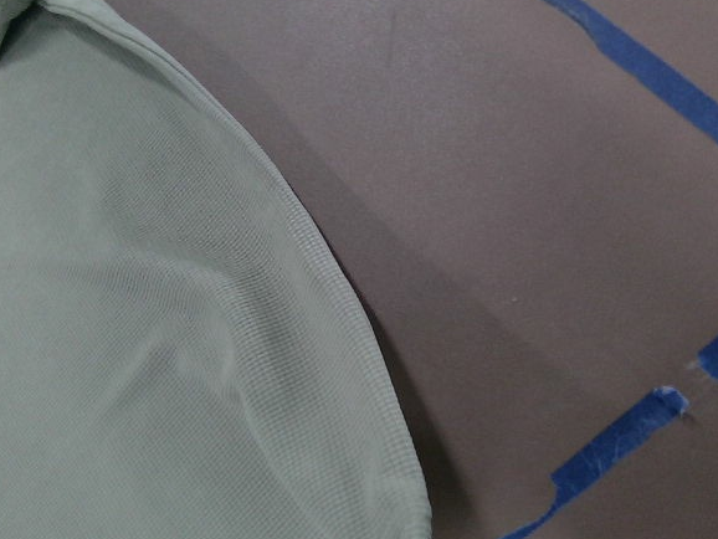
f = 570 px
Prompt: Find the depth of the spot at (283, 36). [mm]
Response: 261 mm

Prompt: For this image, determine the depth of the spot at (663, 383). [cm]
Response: 18.3 cm

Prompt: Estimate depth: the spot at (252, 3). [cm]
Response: 27.0 cm

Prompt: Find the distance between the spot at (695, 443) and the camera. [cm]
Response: 17.7 cm

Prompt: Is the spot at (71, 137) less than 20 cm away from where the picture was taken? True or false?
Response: false

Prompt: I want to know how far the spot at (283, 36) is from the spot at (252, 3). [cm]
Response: 2.7 cm

